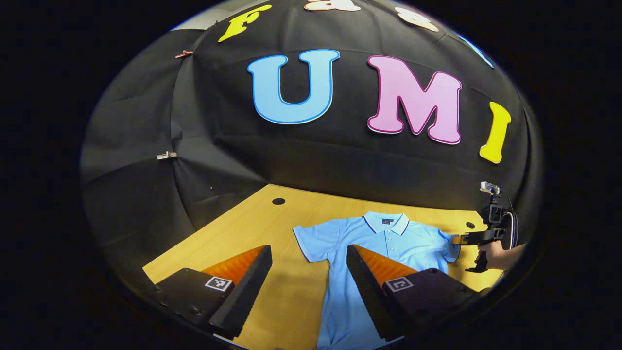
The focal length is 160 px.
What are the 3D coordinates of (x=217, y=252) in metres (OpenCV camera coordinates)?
(-0.255, 0.231, 0.326)

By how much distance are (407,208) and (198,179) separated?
944 millimetres

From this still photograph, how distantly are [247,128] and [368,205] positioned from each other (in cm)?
59.1

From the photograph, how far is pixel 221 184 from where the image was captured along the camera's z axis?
66.8cm

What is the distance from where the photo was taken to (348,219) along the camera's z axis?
1.701 ft

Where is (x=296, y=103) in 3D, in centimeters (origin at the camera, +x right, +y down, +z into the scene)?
(-4.5, -27.2, 44.4)

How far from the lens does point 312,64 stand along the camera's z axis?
0.360 meters

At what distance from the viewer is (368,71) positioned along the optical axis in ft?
1.095

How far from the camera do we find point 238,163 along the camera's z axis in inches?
25.91

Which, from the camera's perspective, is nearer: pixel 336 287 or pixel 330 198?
pixel 336 287

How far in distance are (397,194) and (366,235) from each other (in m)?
0.235

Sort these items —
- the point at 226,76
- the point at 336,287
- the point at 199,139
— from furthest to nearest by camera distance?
the point at 199,139 → the point at 226,76 → the point at 336,287

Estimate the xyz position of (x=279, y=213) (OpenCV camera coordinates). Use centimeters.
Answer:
(-11.2, 14.3, 54.0)

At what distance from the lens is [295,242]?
0.397m

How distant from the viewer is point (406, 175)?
476 millimetres

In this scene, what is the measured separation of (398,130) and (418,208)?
38.9 centimetres

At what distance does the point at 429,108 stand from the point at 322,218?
21.55 inches

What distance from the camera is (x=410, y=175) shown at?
470 millimetres

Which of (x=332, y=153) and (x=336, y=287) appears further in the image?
(x=332, y=153)

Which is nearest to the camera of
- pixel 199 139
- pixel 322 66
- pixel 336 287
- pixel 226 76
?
pixel 336 287

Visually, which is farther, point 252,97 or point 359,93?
point 252,97

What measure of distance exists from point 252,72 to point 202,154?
0.451 meters

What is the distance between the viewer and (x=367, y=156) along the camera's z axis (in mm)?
490
